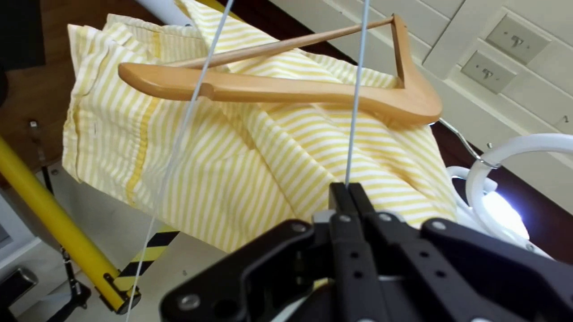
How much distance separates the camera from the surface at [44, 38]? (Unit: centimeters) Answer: 126.9
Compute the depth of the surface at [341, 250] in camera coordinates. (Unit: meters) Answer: 0.100
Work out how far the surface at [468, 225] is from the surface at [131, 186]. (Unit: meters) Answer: 0.343
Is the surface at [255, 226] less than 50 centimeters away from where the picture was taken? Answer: Yep.
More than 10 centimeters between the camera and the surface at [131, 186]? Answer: Yep.
